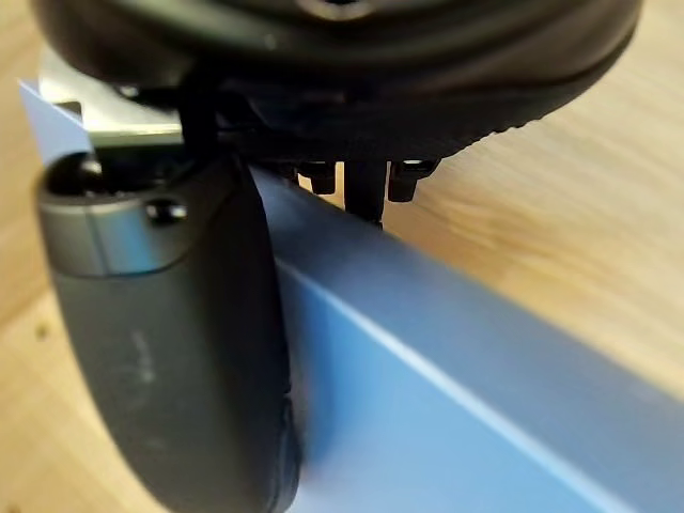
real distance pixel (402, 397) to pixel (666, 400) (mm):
67
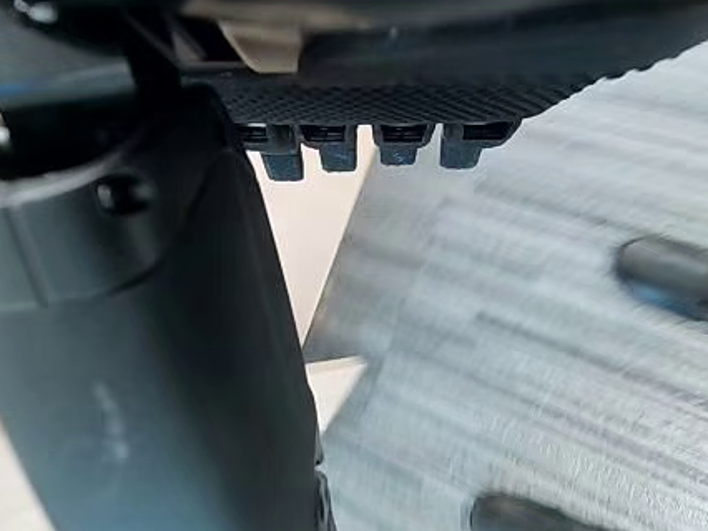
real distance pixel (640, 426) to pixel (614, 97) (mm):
377
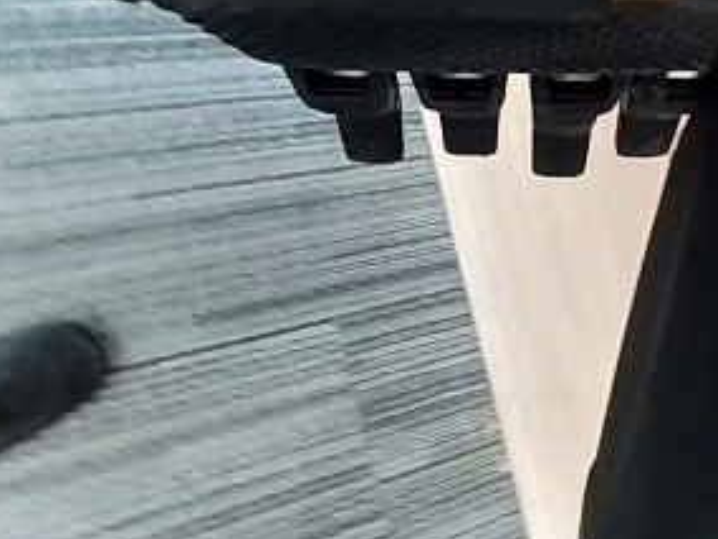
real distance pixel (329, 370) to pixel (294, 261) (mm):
94
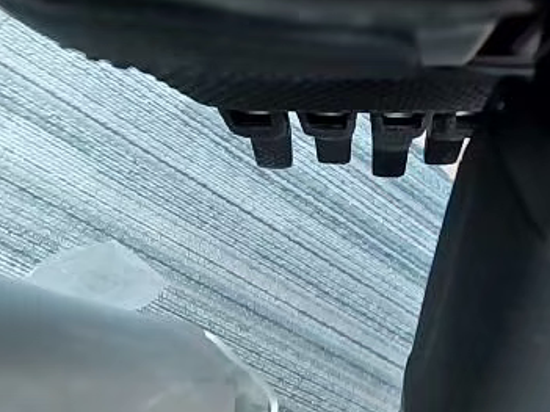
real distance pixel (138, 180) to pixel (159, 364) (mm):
424
